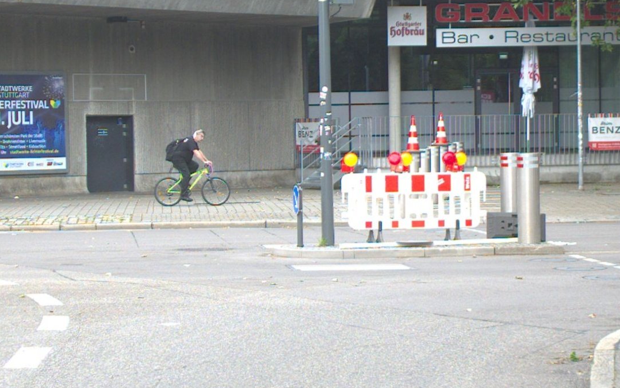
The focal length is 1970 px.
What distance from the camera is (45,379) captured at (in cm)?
1330

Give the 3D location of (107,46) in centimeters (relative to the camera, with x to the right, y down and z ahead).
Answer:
(-554, -401, 5381)

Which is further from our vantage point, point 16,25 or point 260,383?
point 16,25

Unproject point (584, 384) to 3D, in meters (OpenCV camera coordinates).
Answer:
(1.84, 1.27, 13.28)

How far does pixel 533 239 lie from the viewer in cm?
2946

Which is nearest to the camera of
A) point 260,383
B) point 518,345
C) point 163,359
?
point 260,383

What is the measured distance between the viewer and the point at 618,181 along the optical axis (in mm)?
54921

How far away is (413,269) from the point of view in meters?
25.9

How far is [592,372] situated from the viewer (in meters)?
14.0

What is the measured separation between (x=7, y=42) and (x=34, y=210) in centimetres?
900

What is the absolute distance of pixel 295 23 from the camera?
55.7 metres

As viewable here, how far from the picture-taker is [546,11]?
5595cm

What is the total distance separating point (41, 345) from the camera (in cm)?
1565

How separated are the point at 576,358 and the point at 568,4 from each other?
138ft

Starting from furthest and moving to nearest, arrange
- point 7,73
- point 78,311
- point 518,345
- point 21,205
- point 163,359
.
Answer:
point 7,73, point 21,205, point 78,311, point 518,345, point 163,359

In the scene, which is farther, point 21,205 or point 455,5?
point 455,5

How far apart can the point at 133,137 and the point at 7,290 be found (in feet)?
107

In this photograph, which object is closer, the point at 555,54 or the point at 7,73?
the point at 7,73

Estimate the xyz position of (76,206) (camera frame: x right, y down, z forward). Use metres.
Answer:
(-5.53, 0.30, 46.60)

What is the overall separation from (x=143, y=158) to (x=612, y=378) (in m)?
42.6

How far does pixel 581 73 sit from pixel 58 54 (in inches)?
639

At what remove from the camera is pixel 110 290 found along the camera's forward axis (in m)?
22.1

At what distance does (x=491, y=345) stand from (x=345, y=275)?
861 cm
